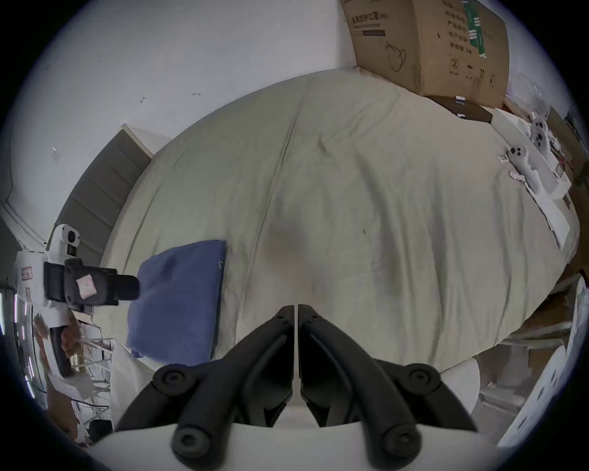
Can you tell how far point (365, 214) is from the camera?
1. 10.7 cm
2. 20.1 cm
2.
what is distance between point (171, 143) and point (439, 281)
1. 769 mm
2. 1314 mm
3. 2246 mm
2.
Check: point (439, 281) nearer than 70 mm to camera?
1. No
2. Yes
1.
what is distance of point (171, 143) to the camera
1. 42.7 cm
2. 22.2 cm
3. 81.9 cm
3.
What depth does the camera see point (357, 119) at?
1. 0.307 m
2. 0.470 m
1.
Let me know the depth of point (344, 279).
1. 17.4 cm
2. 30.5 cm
1.
